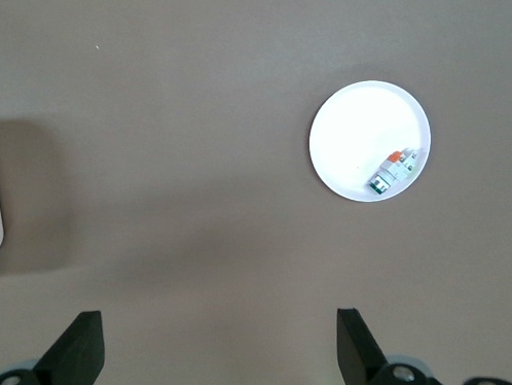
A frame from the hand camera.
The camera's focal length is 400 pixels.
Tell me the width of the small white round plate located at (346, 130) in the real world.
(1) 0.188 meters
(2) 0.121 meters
1
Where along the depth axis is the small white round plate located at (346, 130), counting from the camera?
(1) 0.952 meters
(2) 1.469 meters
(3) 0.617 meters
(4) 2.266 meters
3
